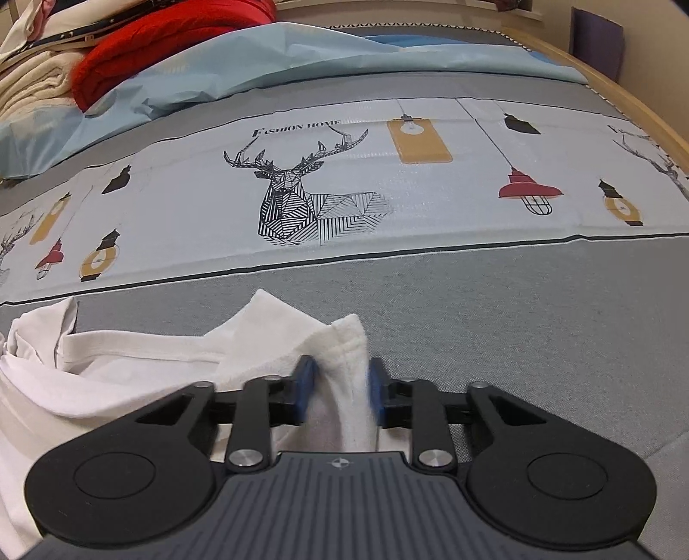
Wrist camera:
Prompt: From where this photo was taken, how far away is the surface at <86, 170>? Use millimeters.
Response: It's roughly 425 mm from the lens.

Prompt: Report the depth difference of the surface at <330, 128> with respect to the surface at <419, 319>. Use millimeters.
Response: Around 157 mm, I think.

Prompt: What's the as-the-crow-flies distance from the surface at <419, 319> to the surface at <86, 170>? Use millimeters.
Response: Roughly 642 mm.

Prompt: Which is nearest the camera out of the surface at <358, 467> and the surface at <273, 367>?
Response: Pretty sure it's the surface at <358, 467>.

